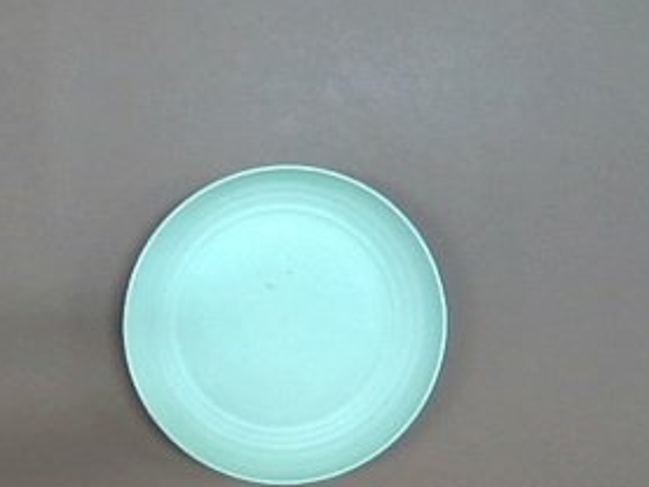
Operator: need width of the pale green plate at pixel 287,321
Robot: 22.5 cm
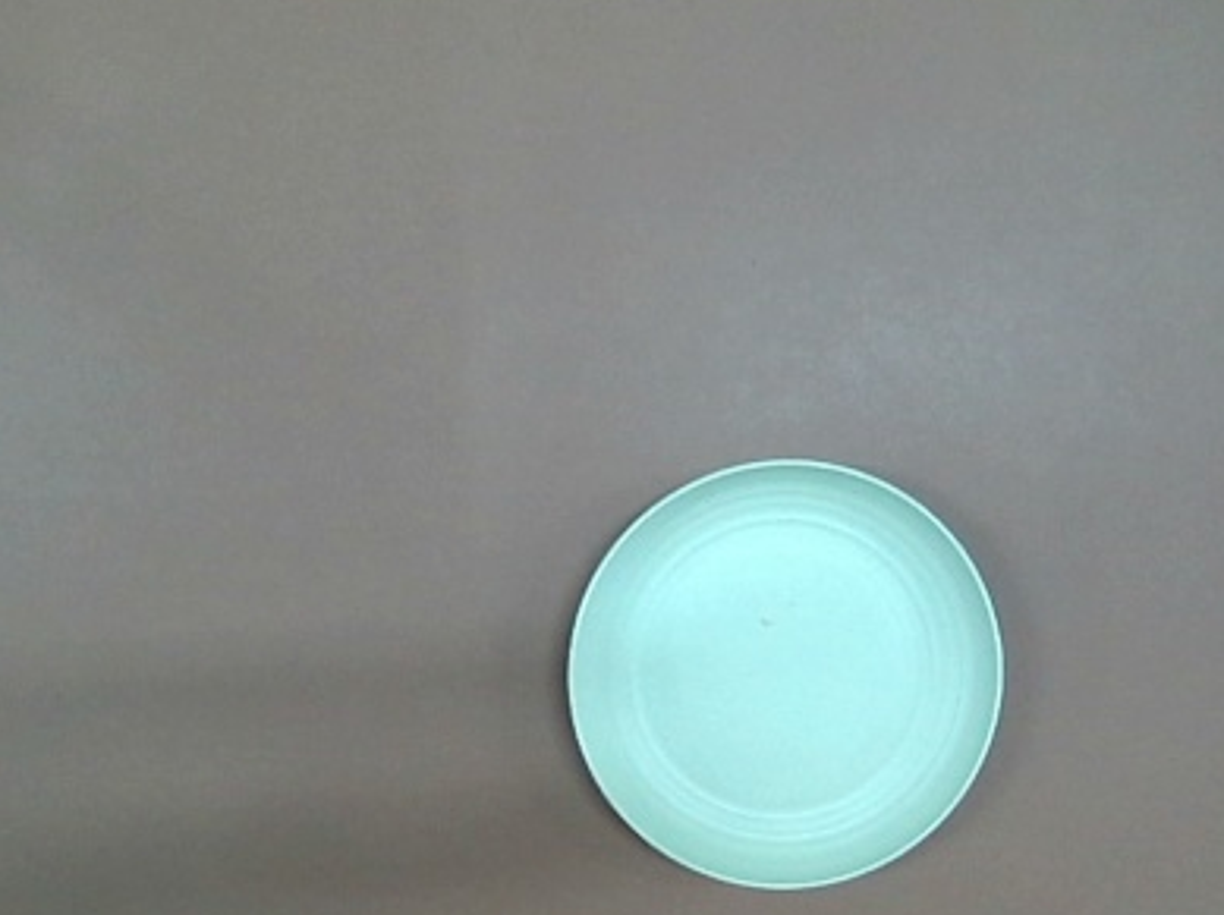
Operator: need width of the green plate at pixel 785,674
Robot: 22.5 cm
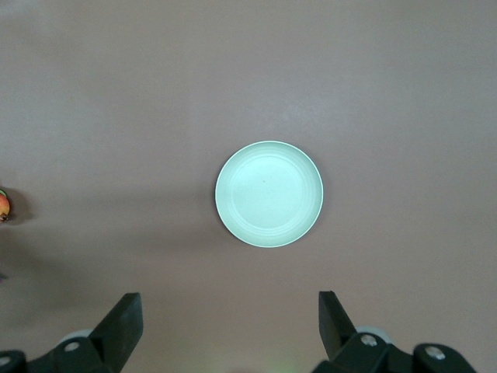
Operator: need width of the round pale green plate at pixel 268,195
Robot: 22.6 cm
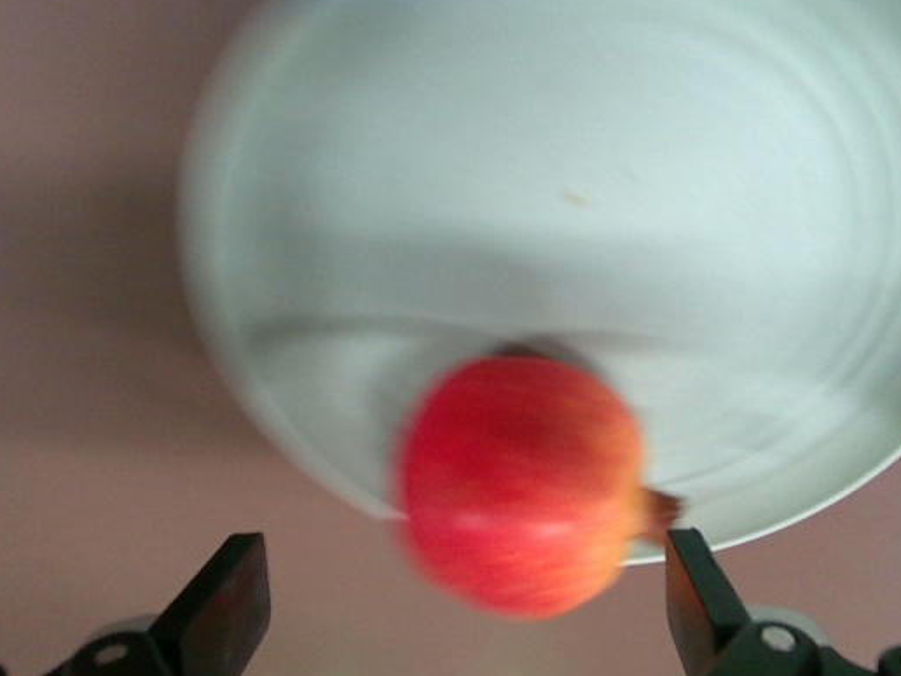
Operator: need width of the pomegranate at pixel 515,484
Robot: 7.6 cm
